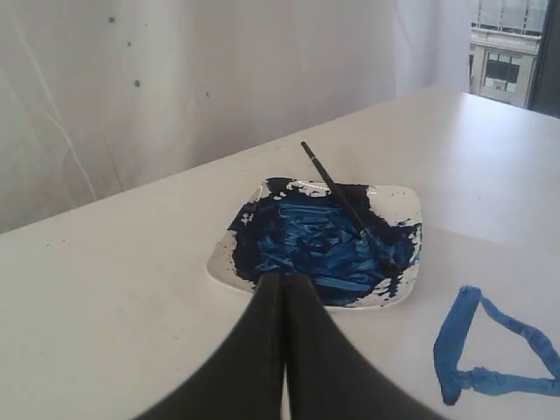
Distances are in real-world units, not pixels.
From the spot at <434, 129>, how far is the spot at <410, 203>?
317 mm
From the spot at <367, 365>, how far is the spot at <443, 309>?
403 mm
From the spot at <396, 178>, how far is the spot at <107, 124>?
491 mm
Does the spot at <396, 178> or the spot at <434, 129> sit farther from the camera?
The spot at <434, 129>
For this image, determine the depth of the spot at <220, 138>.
857 mm
